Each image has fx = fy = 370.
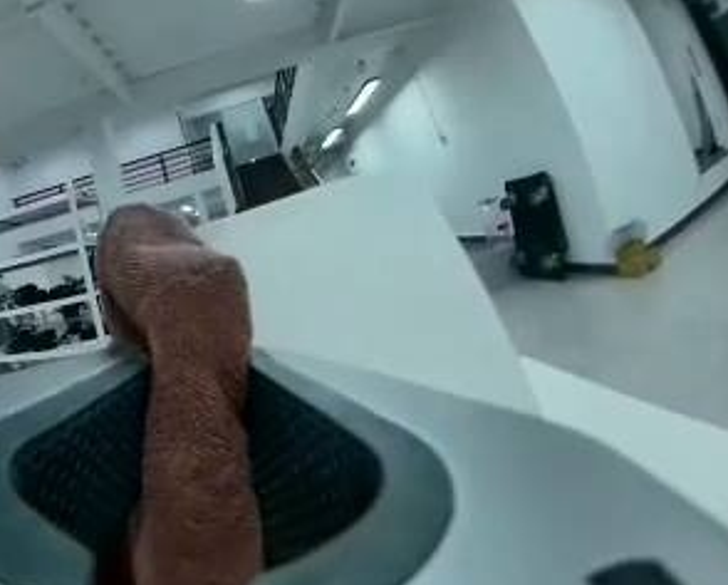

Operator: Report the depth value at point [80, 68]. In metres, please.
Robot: 1.99 m
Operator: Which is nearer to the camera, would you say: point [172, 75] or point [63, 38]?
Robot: Point [63, 38]
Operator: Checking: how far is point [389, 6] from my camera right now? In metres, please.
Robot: 2.98 m
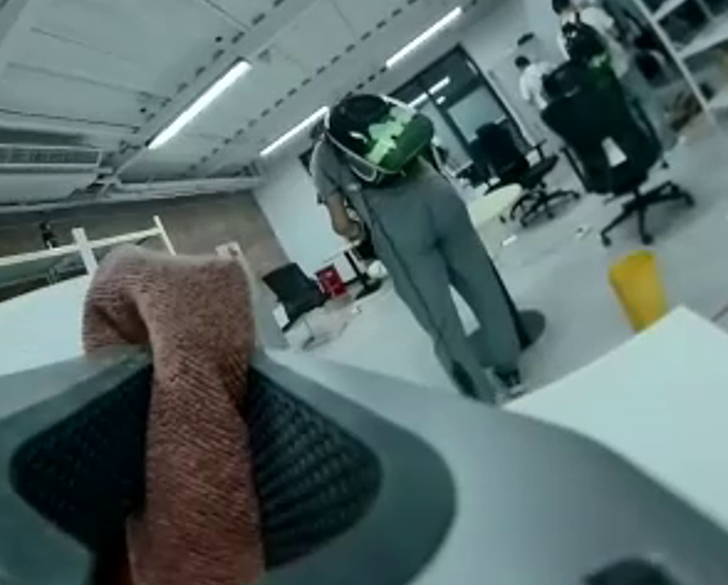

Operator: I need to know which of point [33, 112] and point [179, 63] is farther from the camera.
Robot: Point [179, 63]
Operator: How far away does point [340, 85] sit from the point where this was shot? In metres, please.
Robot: 4.64 m
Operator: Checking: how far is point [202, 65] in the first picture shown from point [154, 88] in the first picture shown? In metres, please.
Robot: 0.50 m
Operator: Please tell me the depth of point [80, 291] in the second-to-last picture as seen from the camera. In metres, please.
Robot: 2.46 m
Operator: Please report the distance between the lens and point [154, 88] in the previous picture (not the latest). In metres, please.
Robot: 2.63 m
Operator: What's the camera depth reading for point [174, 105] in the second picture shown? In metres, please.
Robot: 2.90 m
